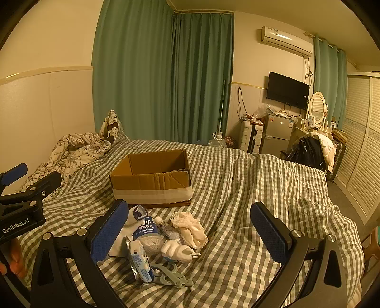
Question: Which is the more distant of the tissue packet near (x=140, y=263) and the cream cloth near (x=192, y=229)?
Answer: cream cloth

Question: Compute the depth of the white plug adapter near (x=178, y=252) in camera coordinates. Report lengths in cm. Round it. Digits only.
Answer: 24

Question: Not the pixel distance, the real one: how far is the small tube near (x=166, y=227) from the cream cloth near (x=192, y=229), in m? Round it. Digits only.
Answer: 0.07

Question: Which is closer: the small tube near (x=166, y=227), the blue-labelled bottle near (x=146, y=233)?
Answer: blue-labelled bottle

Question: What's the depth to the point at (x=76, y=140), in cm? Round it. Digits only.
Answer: 58

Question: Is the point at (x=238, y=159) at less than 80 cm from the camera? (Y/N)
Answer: Y

